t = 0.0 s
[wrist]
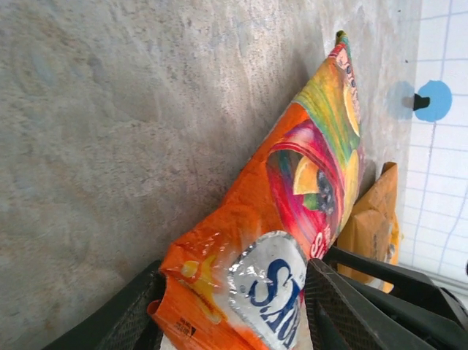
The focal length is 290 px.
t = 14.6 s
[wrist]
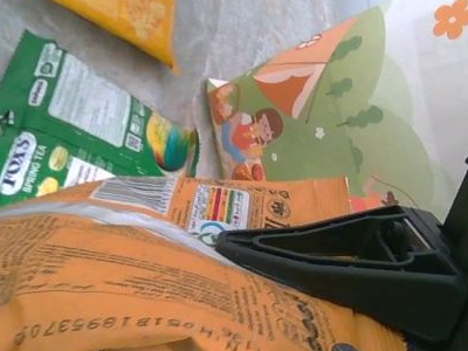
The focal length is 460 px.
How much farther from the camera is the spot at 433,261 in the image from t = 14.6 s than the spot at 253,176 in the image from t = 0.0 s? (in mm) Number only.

36

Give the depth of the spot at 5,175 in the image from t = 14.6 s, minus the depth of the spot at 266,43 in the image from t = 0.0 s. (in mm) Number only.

162

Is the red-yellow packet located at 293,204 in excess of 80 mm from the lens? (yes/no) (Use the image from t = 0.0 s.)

Yes

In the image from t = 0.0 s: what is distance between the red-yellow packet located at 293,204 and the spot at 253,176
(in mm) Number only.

19

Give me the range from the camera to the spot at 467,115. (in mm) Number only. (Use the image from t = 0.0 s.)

518

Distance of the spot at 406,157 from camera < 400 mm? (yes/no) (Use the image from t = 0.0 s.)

No

